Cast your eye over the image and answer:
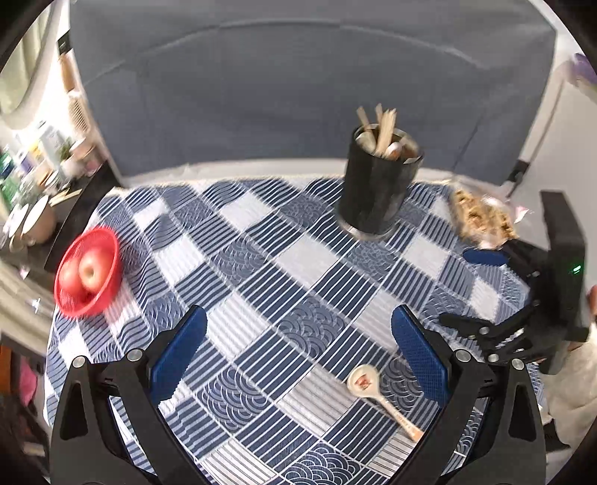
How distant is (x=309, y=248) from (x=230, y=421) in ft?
0.923

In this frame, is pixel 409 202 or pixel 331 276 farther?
pixel 409 202

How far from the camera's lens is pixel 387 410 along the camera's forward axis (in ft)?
0.708

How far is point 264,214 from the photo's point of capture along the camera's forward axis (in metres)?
0.408

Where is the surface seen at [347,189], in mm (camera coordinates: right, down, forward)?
(76, -82, 342)

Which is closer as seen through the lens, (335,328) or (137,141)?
(335,328)

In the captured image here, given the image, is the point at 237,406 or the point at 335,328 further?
the point at 335,328

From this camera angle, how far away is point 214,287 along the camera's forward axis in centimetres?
32.2

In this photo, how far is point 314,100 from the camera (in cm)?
38.1

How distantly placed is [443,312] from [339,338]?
173mm

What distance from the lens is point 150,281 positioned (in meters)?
0.320

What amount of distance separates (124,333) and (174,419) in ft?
0.503

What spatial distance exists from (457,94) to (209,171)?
0.602 m

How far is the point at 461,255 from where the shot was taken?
1.184ft

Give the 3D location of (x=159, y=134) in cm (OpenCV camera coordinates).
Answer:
(-32.0, -24.9, 41.7)

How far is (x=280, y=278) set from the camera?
0.335m

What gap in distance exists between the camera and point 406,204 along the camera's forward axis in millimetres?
434

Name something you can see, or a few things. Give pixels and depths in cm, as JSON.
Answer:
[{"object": "grey-blue sofa", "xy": [299, 93], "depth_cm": 37.1}, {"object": "blue-and-white patchwork tablecloth", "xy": [261, 261], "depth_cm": 35.1}]
